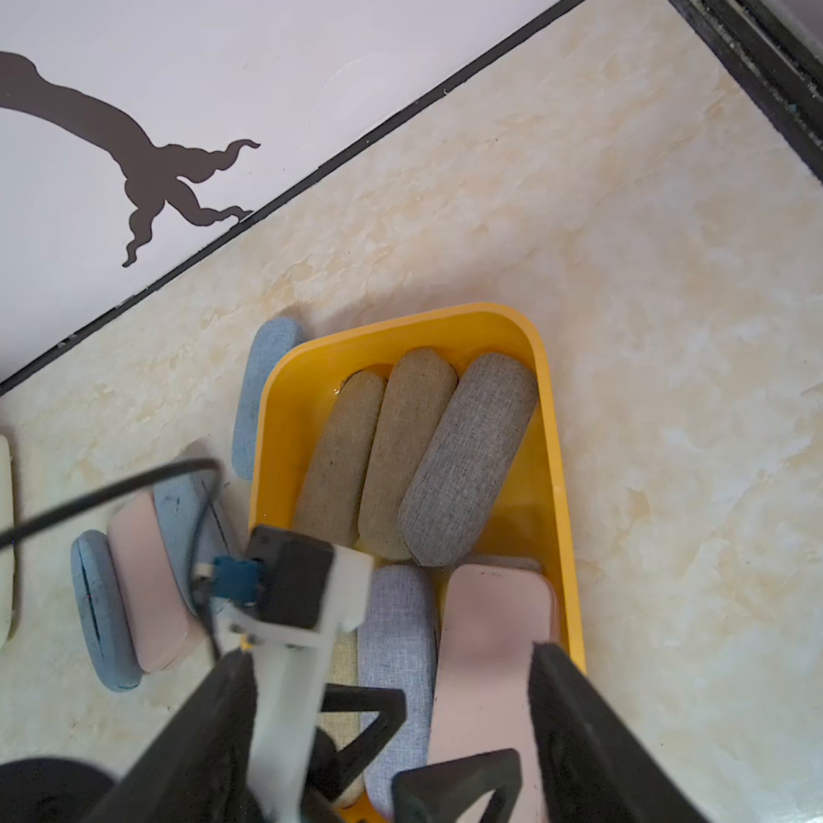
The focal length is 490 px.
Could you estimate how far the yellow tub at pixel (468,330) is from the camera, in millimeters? Around 396 mm
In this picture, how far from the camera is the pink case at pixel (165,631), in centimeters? Around 46.6 cm
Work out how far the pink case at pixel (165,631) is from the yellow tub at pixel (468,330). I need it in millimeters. Around 388 mm
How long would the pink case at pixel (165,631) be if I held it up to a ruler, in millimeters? Around 171 mm
